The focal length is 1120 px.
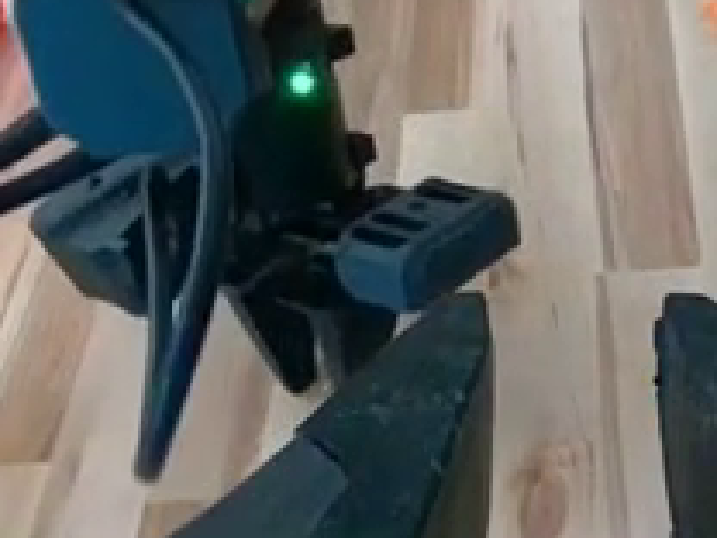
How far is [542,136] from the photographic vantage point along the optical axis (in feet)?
1.684

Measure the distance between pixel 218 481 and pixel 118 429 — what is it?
0.175ft

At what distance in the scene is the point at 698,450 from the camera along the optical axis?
0.091 metres

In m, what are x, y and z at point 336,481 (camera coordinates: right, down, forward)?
(-0.001, 0.013, 0.070)

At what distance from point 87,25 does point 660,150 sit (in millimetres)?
283

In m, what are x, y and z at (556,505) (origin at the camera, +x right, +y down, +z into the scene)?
(0.072, 0.085, 0.408)

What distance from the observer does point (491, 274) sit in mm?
475

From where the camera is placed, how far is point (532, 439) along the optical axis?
16.72 inches

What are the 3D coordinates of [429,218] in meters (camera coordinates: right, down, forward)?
(0.024, -0.017, 0.369)

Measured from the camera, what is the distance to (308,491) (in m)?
0.069

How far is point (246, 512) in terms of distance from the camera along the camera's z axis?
67 mm

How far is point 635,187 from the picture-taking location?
18.97 inches

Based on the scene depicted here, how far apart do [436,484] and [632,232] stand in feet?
1.363

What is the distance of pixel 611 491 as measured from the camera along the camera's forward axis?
0.405 meters

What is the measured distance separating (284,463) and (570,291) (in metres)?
0.397

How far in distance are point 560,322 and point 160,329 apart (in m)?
0.177

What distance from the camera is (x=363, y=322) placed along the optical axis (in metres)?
0.413
